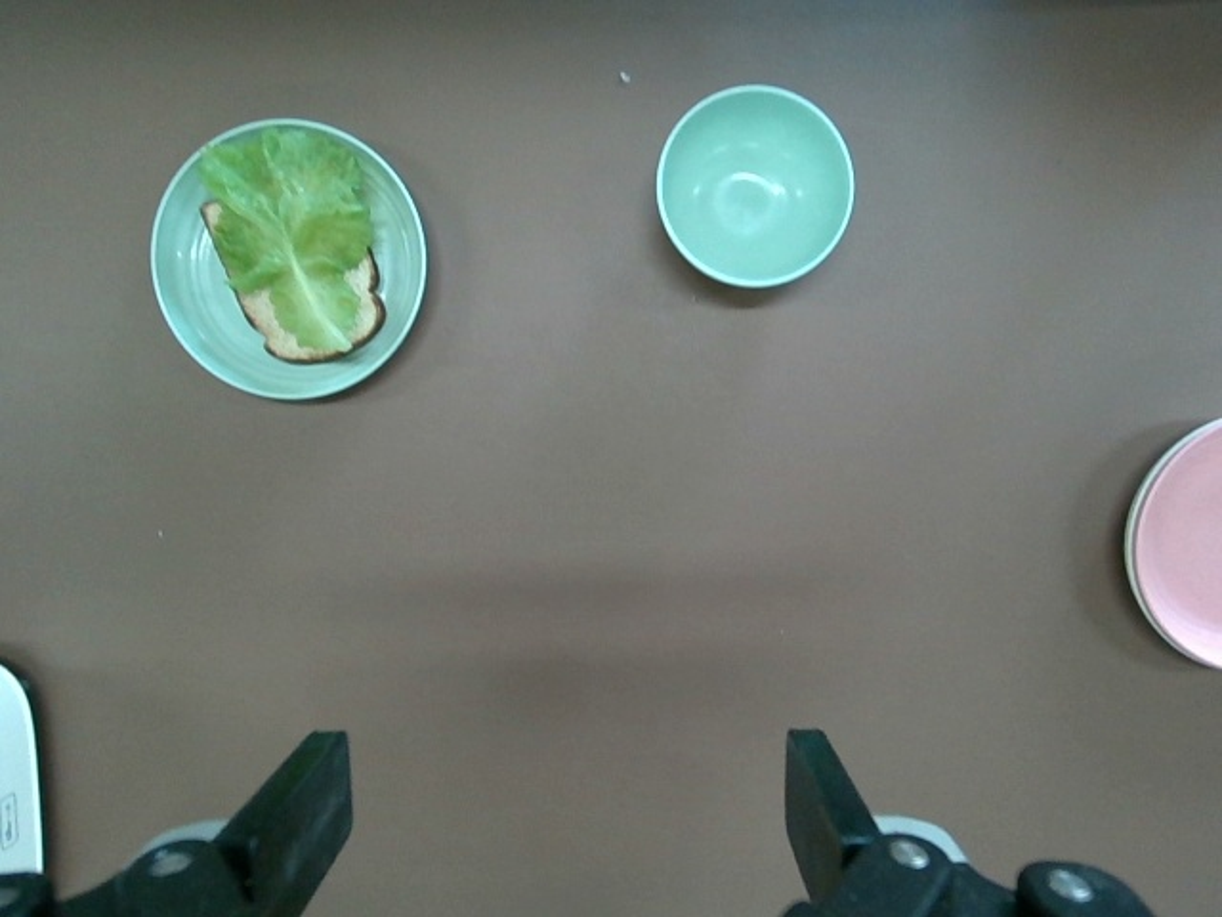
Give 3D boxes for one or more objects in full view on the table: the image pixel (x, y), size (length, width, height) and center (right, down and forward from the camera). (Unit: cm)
green bowl: [757, 188], [13.2, 13.1, 4.2], [10.1, -19.2, 53.5] cm
green plate: [195, 298], [20.3, 19.5, 2.0], [-23.7, -14.6, 55.2] cm

